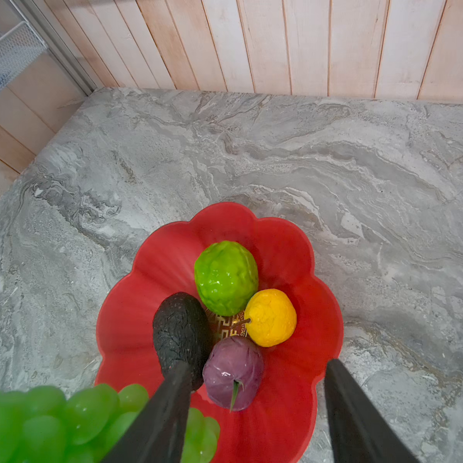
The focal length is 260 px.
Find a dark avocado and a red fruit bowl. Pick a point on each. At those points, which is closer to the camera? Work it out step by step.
Dark avocado: at (180, 328), depth ≈ 25.4 cm
Red fruit bowl: at (283, 400), depth ≈ 22.8 cm
Comparison: 22.8 < 25.4
Answer: red fruit bowl
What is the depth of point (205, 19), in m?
0.45
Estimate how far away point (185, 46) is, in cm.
50.3
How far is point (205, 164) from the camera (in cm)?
43.2
